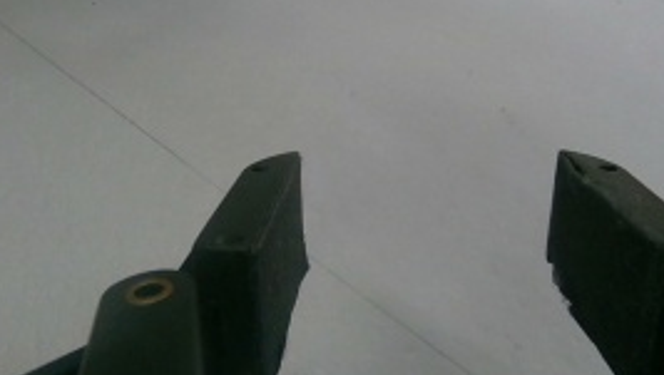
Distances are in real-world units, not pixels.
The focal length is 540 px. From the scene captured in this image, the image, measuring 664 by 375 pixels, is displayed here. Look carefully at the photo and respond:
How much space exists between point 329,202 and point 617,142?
10.3cm

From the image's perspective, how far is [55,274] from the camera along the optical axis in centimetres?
17.3

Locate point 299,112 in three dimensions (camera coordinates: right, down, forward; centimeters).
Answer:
(-1.2, -2.8, 20.2)

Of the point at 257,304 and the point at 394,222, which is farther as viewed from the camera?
the point at 394,222

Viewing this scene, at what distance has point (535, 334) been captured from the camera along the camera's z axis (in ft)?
0.49

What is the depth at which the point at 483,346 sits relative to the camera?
14.8 cm

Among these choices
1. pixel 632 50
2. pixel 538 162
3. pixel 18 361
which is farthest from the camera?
pixel 632 50

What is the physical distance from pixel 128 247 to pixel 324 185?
0.212 feet

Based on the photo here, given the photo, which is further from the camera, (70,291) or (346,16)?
(346,16)

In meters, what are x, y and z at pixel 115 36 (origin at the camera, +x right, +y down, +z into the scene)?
(-0.091, -0.065, 0.235)

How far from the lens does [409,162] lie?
0.18 m

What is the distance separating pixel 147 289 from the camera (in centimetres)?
7.4

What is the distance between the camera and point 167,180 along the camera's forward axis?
0.19 m

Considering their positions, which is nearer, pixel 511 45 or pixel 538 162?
pixel 538 162

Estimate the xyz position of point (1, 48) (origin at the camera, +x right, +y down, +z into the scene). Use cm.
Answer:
(-13.9, -5.9, 23.8)

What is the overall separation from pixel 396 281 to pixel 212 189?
6.9cm

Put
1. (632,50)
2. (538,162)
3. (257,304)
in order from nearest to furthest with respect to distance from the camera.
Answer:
(257,304) < (538,162) < (632,50)

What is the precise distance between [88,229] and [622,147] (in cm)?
18.2

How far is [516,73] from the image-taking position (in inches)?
8.02

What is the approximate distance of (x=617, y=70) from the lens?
0.656ft

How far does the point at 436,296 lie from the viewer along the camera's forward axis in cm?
15.7

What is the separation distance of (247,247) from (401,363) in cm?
8.7
